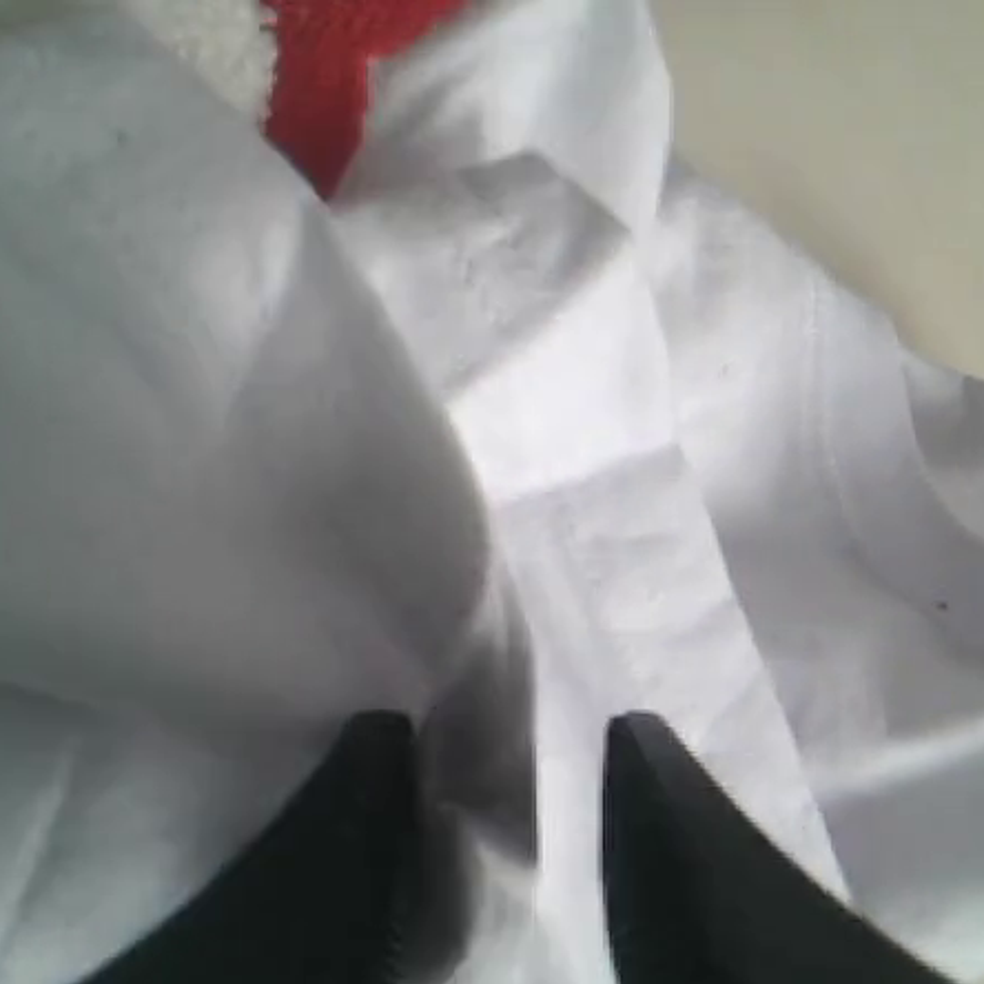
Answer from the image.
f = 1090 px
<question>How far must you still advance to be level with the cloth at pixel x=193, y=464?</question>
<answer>Approx. 20 millimetres.</answer>
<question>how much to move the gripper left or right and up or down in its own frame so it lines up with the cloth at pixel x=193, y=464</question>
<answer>Move 37 millimetres left and 32 millimetres up.</answer>
